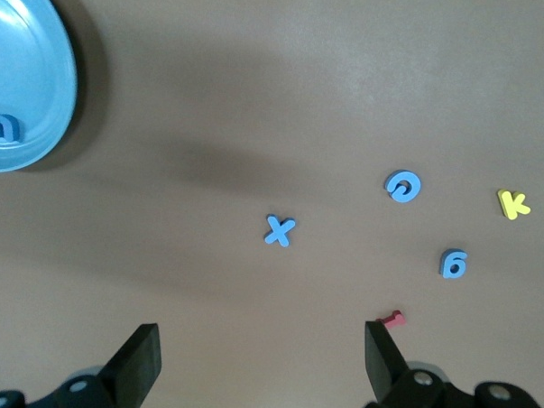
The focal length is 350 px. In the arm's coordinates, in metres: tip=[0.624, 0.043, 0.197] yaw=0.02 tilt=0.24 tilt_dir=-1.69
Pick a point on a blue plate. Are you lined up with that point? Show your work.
Blue plate: at (36, 80)
Where the gripper would land: (279, 190)
Gap right in the picture ≈ -0.220 m
Gap up in the picture ≈ 0.107 m
Picture right, in the arm's axes = (cos(yaw), sin(yaw)) = (cos(0.02), sin(0.02)) = (1.000, 0.020)
Picture up, in the arm's axes = (-sin(yaw), cos(yaw)) = (-0.020, 1.000)
Move = gap right × picture right + gap up × picture up = -0.220 × (1.000, 0.020) + 0.107 × (-0.020, 1.000) = (-0.222, 0.103) m
Goal = tip + move = (0.624, 0.043) + (-0.222, 0.103) = (0.402, 0.146) m
Distance to move = √((-0.222)² + 0.103²) = 0.245 m
Lined up (within 0.02 m)? 0.245 ≥ 0.02, so no
